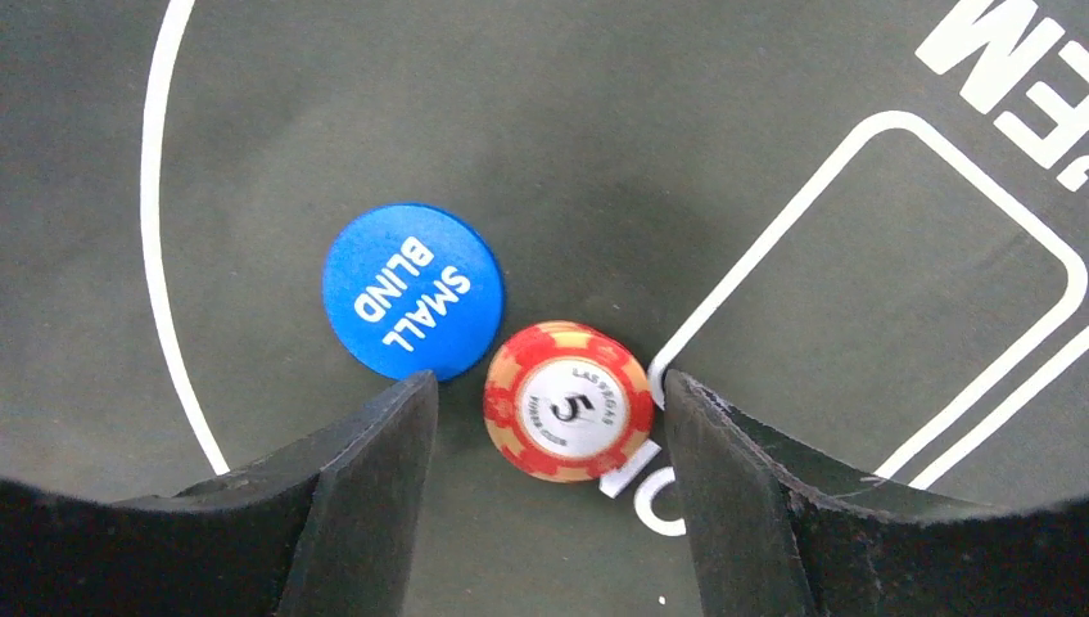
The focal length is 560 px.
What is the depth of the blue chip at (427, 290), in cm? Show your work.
True size ~ 4.9 cm
Edges: (322, 288), (503, 293)
Apparent size = sqrt((503 - 322)**2 + (293 - 288)**2) = 181 px
Depth = focal length * true size / apparent size = 560 * 4.9 / 181 = 15.2 cm
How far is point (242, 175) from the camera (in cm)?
14.7
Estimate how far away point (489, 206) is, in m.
0.144
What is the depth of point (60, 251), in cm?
15.8
